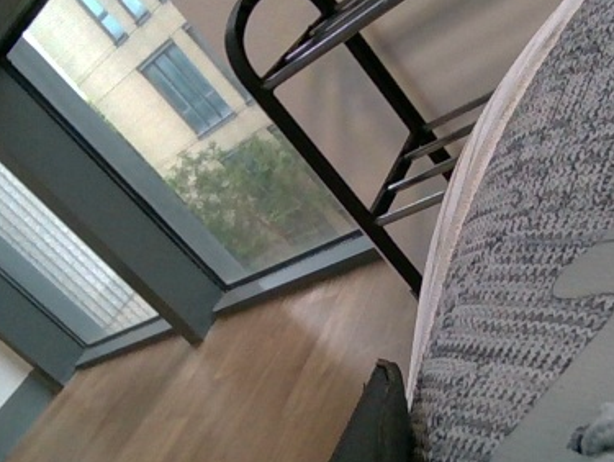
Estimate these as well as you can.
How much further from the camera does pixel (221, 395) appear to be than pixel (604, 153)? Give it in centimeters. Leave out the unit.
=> 119.5
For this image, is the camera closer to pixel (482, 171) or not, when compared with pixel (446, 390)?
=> no
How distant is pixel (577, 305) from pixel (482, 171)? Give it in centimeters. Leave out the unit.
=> 4.4
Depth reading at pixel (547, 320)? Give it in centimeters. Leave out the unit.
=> 7.3
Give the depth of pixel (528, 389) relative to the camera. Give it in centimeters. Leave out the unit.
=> 6.9
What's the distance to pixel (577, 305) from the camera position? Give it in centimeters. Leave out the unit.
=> 7.1
